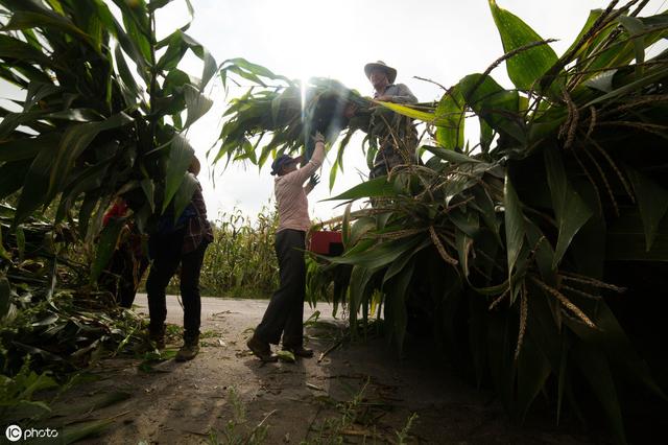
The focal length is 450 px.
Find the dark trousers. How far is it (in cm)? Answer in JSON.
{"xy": [287, 293], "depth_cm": 383.6}
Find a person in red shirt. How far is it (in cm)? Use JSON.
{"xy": [124, 259], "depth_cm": 403.3}
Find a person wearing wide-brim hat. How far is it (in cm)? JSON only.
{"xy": [399, 125], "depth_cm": 318.5}
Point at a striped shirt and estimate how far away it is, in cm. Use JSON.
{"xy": [296, 193], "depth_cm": 404.5}
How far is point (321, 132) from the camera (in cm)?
359.4
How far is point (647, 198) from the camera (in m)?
1.780
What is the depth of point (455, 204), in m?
2.116
